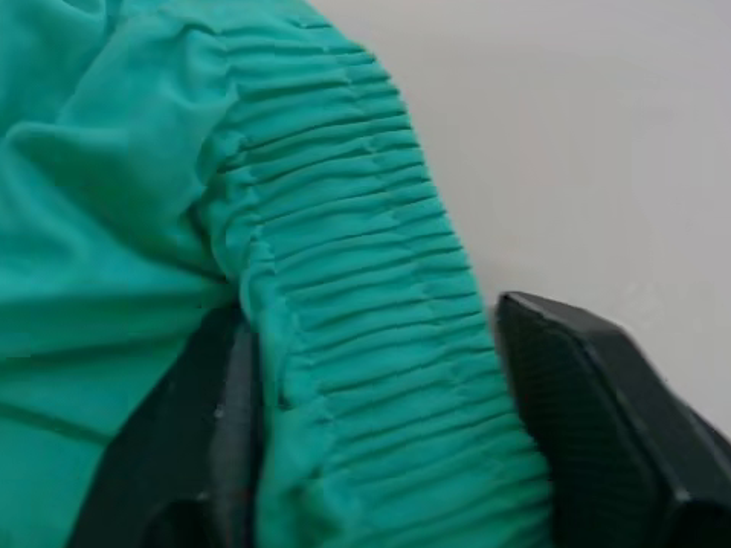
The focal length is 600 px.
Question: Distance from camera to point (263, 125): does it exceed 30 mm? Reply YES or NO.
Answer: YES

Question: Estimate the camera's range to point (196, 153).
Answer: about 79 mm

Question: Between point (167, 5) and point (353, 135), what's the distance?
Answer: about 35 mm

